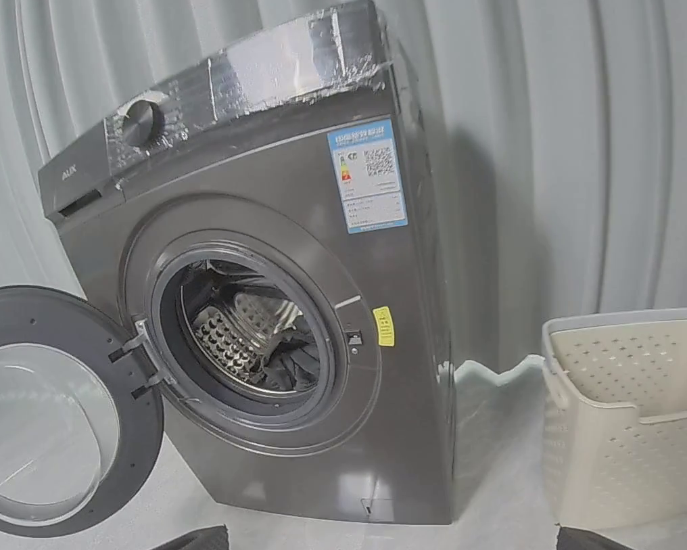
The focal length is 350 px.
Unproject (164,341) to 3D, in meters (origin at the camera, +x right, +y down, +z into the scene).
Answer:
(-0.306, 0.101, 0.563)

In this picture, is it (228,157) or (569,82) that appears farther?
(569,82)

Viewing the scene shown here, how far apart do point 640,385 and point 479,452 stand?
1.337ft

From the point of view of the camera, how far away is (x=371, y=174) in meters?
0.373

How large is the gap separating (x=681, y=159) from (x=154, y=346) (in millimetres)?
1276

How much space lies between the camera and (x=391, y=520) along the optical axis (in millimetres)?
587

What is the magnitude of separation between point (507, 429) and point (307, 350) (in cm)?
55.8

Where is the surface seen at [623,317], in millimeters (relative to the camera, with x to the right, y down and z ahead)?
(538, 59, 554)

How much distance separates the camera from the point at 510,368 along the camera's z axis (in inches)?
38.93

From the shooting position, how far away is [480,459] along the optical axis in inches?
27.98

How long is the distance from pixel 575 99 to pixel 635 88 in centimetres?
16.0

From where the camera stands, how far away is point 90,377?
0.503 meters

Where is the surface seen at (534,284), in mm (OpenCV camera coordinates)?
(539, 10, 920)

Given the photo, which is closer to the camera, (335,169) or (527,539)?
(335,169)

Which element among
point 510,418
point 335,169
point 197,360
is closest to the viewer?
point 335,169

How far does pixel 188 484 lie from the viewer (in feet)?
2.819

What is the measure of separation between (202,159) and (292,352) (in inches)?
15.25

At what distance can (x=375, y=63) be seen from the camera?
0.324 meters

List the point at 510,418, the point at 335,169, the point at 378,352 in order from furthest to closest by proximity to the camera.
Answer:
1. the point at 510,418
2. the point at 378,352
3. the point at 335,169

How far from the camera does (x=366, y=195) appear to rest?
382 millimetres

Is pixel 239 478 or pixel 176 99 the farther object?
pixel 239 478

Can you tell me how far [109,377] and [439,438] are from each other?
1.808ft

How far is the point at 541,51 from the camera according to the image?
716 mm
